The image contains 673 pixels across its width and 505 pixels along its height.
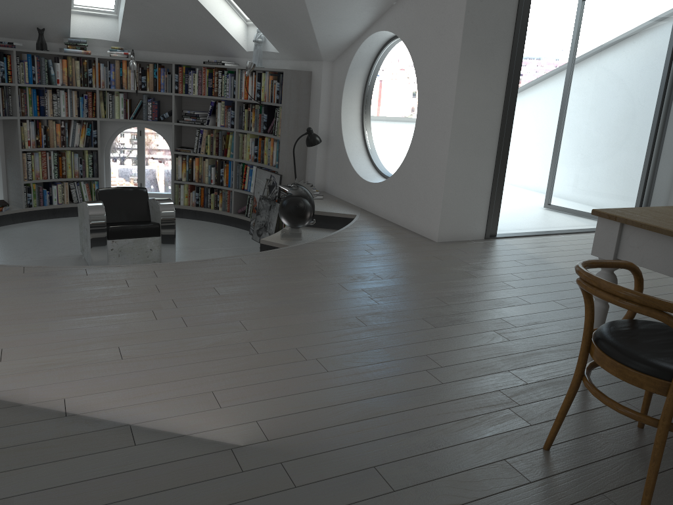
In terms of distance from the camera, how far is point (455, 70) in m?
4.66

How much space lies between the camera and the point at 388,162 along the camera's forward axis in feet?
75.6

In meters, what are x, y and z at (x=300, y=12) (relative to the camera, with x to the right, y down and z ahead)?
(-0.34, -2.10, 5.51)

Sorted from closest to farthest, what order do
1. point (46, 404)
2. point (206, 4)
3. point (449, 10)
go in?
1. point (46, 404)
2. point (449, 10)
3. point (206, 4)

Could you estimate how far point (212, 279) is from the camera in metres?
3.66

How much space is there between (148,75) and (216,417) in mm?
6340

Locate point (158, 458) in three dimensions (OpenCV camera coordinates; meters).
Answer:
(-0.59, 0.74, 1.93)

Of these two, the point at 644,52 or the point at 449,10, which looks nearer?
the point at 449,10

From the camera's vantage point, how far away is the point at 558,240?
5.36 metres

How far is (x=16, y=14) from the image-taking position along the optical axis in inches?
259

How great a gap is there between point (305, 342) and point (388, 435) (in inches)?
32.5

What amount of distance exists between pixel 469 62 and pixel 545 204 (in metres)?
2.81

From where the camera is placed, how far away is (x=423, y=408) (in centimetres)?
236

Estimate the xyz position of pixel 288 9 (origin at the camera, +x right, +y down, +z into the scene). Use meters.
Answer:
(-0.46, -2.17, 5.60)

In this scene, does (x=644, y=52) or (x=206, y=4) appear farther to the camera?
(x=644, y=52)

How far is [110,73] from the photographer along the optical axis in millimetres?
7430

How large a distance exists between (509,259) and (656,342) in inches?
107

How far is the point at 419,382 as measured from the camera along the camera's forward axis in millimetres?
2568

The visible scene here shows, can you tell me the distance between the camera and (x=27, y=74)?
22.5ft

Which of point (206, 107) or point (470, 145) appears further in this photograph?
point (206, 107)

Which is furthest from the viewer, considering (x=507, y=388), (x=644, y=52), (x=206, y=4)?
(x=644, y=52)

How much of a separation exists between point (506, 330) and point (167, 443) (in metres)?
1.95

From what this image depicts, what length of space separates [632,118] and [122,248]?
80.6ft
